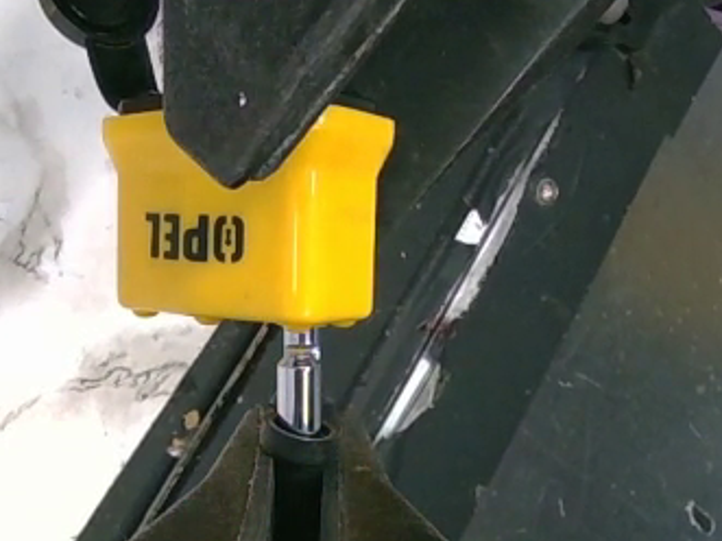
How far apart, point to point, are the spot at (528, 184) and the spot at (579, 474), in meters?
Around 0.139 m
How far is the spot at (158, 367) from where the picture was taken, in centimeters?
Around 30.9 cm
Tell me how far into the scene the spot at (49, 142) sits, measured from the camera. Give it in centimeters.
Around 29.2 cm
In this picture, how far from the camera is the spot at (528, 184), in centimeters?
Around 38.8 cm
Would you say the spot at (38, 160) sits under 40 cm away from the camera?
Yes
